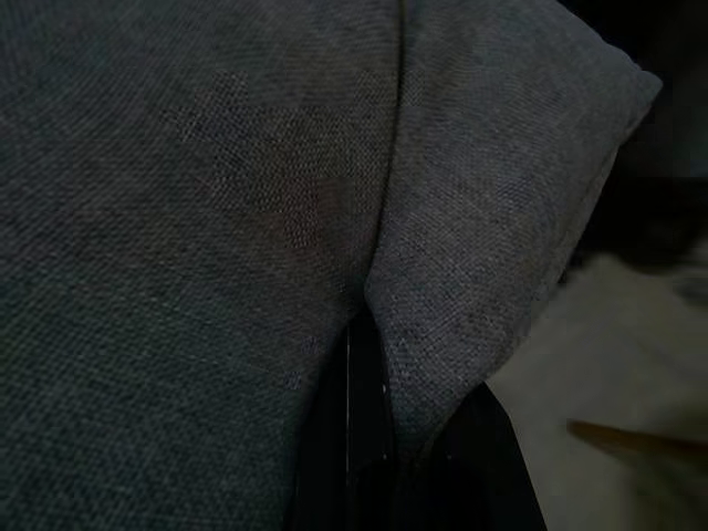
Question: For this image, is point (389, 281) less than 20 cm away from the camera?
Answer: Yes.

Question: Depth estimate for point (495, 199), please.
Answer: 8.1 cm.

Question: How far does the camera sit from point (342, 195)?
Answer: 8.6 cm.

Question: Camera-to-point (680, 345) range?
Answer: 86.0 cm.

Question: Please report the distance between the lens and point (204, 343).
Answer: 6.7 cm.

